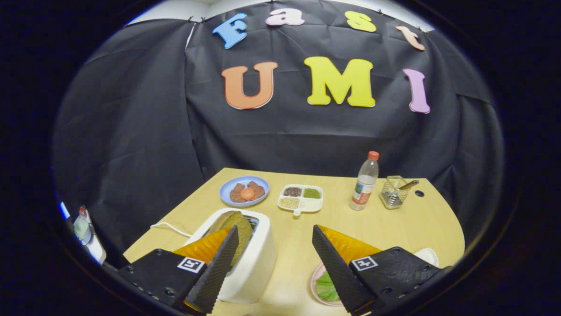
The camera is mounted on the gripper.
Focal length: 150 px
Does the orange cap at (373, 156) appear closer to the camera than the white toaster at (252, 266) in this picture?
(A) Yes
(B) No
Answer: B
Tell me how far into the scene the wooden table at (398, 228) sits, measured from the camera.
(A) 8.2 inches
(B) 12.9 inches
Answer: B
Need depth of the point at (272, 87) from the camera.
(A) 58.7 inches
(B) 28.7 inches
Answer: B
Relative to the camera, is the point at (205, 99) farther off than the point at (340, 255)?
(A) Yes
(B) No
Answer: A
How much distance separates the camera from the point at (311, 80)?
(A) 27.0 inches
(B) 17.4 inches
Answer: A
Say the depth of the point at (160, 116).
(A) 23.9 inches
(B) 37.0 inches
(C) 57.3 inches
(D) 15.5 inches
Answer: A
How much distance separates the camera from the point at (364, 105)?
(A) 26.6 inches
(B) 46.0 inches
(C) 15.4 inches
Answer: A
